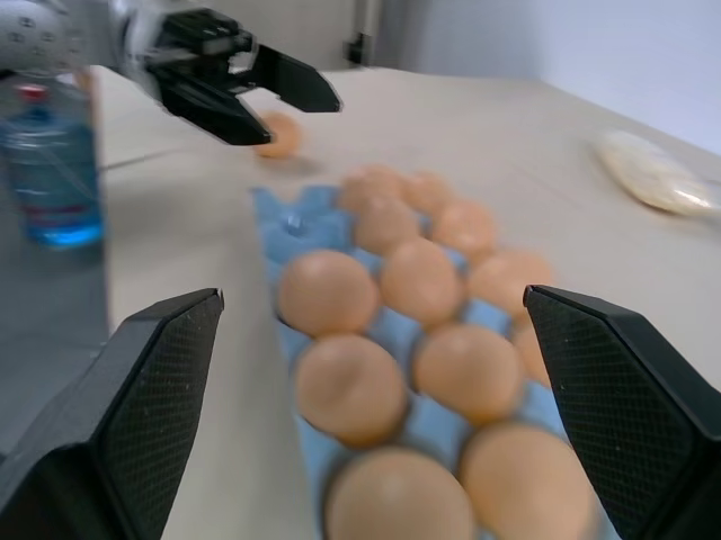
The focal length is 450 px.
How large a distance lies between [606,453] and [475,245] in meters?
0.19

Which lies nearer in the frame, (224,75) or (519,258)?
(519,258)

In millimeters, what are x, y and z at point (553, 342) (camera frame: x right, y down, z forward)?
(41, 15, 91)

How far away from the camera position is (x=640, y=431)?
0.07m

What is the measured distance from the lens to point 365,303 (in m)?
0.19

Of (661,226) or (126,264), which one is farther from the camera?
(661,226)

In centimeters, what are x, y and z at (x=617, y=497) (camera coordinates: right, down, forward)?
(4.2, 3.6, 7.0)

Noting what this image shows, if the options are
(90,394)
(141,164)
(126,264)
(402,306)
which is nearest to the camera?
(90,394)

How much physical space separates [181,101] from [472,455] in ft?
0.80

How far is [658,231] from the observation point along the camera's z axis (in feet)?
1.30

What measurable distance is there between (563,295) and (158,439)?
0.08 metres

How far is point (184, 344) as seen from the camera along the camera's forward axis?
0.08 metres

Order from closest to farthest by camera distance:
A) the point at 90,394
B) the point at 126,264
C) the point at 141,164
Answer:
the point at 90,394 → the point at 126,264 → the point at 141,164

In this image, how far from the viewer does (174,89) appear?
0.862 ft

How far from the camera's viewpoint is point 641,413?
0.06 metres

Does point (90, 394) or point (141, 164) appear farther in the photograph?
point (141, 164)

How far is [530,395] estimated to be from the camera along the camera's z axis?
0.18m

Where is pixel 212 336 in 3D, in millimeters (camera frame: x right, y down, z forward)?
(-31, 15, 96)

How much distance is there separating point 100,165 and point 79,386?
1.093 ft

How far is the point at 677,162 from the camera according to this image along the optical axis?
44.3 cm

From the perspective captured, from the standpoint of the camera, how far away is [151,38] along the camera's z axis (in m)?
0.27

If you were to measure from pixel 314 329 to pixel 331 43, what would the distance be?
94.8cm
